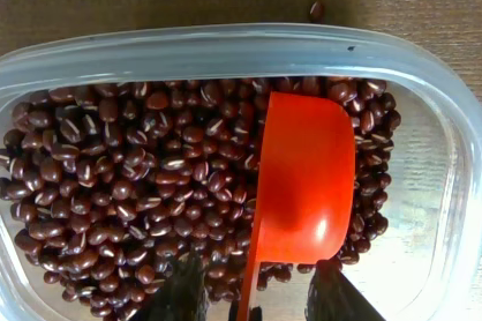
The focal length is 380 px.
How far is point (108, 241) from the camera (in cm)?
13.0
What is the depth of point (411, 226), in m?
0.198
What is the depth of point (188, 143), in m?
0.124
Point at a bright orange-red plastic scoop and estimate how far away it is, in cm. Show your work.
Location: (307, 152)
Endpoints: (253, 219), (345, 232)
Apparent size = √((345 − 253)² + (232 − 219)²) = 93 px
Actual size ≈ 3.0 cm
Depth = focal length × actual size ÷ apparent size = 380 × 3.0 ÷ 93 = 12.3 cm
